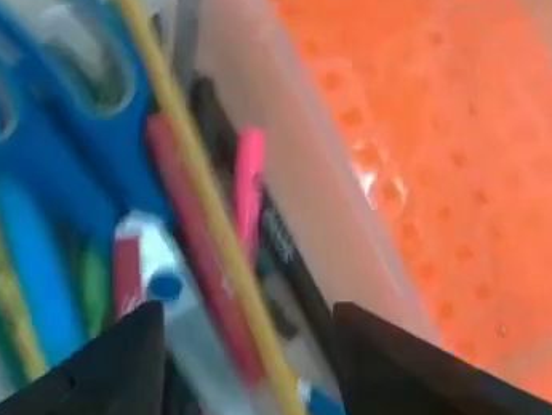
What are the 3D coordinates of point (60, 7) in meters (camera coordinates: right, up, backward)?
(-0.080, 0.074, -0.186)

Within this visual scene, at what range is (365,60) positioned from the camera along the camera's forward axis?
228 millimetres

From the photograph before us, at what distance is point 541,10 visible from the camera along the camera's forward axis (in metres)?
0.273

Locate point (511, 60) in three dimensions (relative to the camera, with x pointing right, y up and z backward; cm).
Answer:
(10.5, 6.6, -25.7)

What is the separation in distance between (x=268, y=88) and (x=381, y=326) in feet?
0.370

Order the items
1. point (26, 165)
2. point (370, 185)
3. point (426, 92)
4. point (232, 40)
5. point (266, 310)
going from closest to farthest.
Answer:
point (26, 165) → point (266, 310) → point (232, 40) → point (370, 185) → point (426, 92)

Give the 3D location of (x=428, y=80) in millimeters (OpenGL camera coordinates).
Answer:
(64, 54, -237)

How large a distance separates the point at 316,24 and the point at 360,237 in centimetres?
9.5

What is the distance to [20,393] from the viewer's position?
0.062 m

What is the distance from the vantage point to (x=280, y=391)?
6.00 inches

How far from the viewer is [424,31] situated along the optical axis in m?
0.244

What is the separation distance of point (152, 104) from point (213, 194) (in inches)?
1.34

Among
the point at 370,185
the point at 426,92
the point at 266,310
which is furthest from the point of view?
the point at 426,92

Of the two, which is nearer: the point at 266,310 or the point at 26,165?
the point at 26,165

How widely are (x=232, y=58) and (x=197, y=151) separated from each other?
0.042m

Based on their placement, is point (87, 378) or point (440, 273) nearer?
point (87, 378)

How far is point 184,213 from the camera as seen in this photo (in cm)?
15.5

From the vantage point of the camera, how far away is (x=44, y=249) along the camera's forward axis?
141 mm

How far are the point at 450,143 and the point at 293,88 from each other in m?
0.079

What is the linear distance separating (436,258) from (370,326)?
0.127 meters

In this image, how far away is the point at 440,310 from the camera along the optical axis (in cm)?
20.9

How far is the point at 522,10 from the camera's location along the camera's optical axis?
0.268 metres

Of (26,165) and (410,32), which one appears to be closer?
(26,165)
